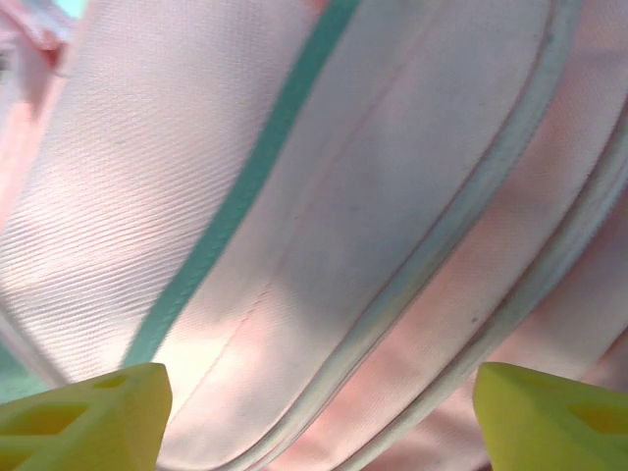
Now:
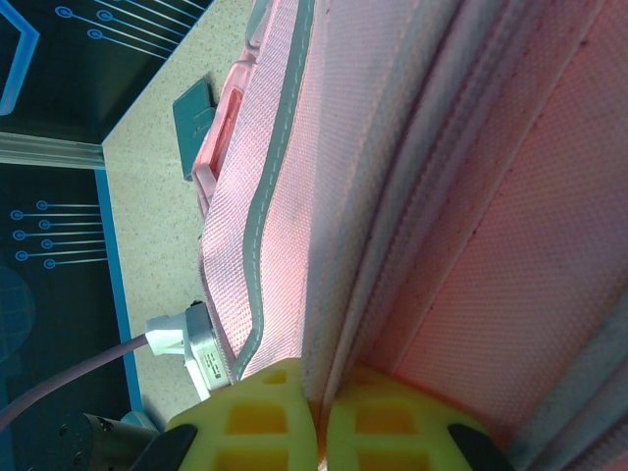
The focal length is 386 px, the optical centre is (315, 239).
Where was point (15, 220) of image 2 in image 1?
out of view
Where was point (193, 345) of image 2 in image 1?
out of view
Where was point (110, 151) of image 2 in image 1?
out of view
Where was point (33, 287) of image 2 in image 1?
out of view
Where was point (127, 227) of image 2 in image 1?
out of view
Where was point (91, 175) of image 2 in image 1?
out of view
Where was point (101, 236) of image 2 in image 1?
out of view
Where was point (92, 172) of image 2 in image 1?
out of view
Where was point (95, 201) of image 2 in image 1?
out of view
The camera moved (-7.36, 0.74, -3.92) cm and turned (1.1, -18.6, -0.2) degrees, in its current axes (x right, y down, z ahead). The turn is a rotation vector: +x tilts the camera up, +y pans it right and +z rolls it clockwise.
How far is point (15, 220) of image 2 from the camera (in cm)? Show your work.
In image 1: out of view, so can't triangulate
Depth: about 66.4 cm
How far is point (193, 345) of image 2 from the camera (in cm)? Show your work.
In image 1: out of view, so can't triangulate
Depth: about 22.5 cm
